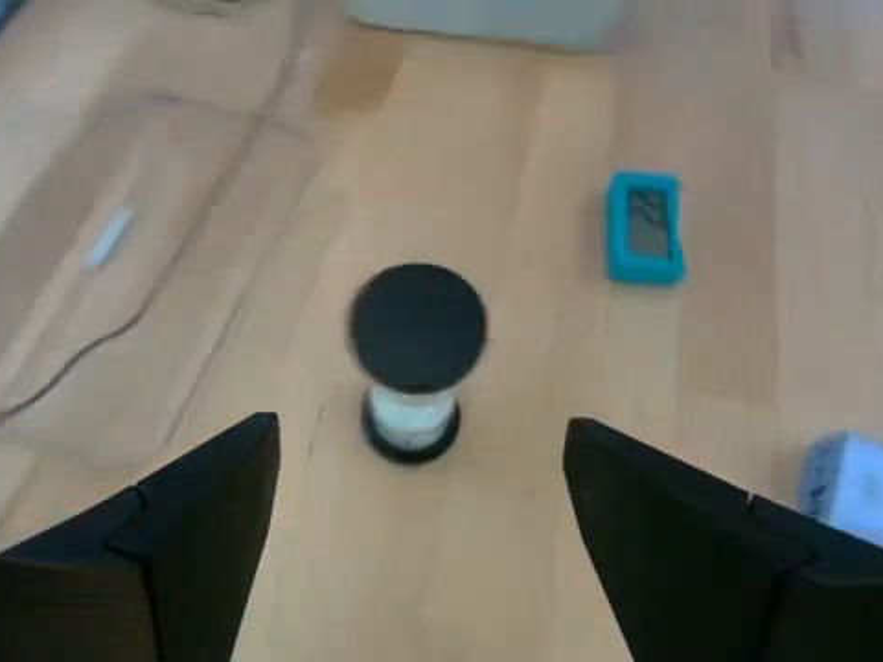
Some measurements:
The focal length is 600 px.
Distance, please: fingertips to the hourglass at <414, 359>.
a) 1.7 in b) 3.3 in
b
